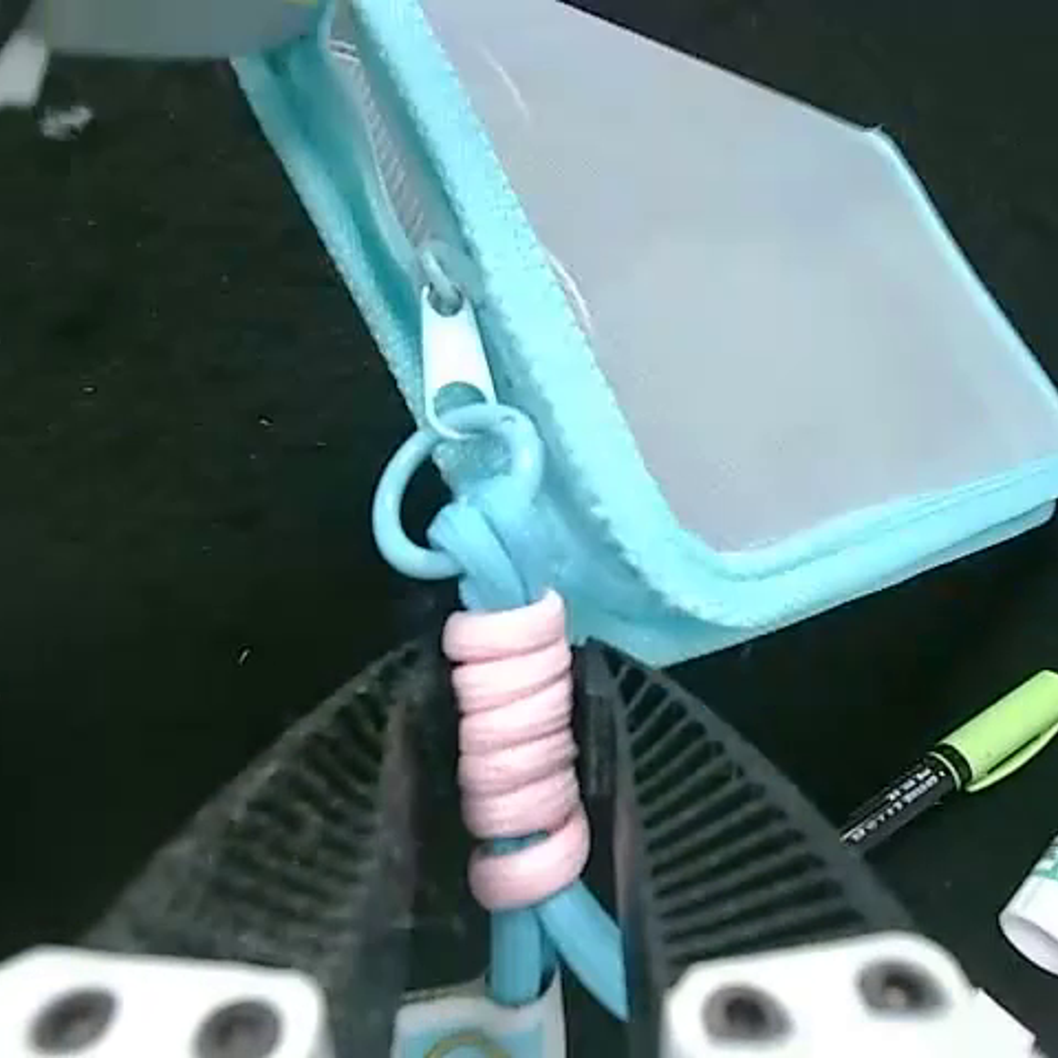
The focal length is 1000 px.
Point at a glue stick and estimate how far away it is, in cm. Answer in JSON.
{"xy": [1056, 920], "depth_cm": 24.2}
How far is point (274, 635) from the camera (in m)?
0.229
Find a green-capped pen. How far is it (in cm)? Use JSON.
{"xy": [1012, 728], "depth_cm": 25.7}
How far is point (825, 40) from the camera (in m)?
0.343
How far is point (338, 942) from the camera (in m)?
0.081
